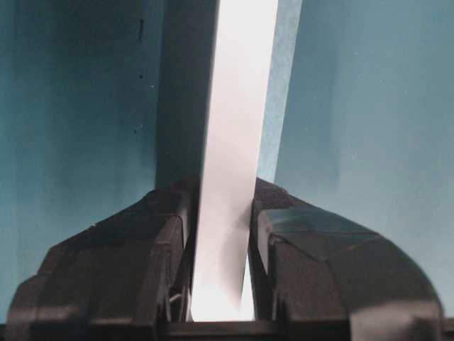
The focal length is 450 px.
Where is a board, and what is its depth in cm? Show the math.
Position in the image: (241, 106)
Opposite edges: (204, 156), (258, 162)
Span in the image = sqrt((258 - 204)^2 + (162 - 156)^2) = 54 px
Physical span ≈ 1.4 cm
Depth = focal length * physical span / span in the image = 450 * 1.4 / 54 = 11.7 cm
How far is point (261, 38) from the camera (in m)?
0.112
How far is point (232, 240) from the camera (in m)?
0.127
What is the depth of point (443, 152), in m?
0.159
